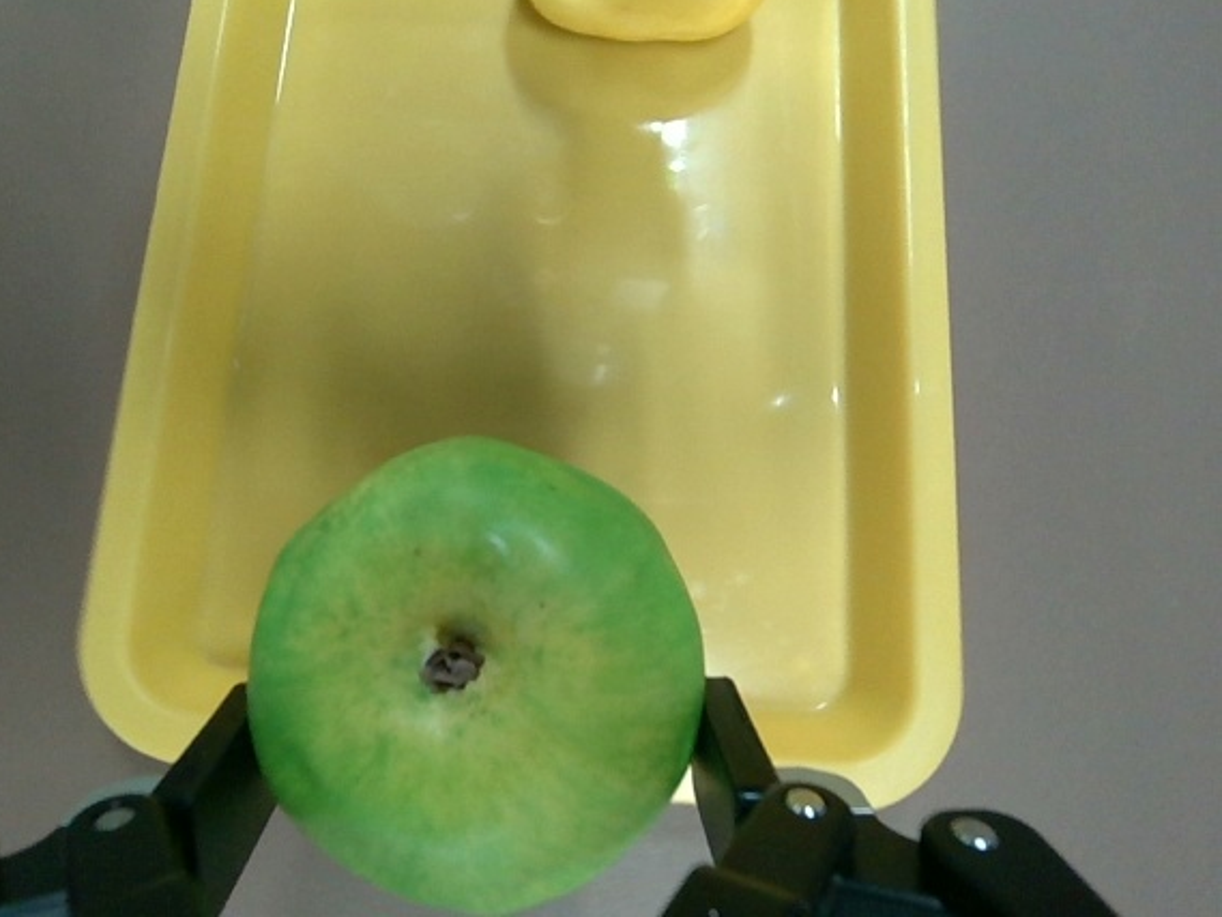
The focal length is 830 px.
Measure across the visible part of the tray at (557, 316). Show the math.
Actual size ≈ 25.9 cm
Opposite edges: (132, 346), (950, 346)
Apparent size = 950 - 132 = 818 px
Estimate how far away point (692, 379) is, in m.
0.287
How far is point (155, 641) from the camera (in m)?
0.253
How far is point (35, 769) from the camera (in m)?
0.260
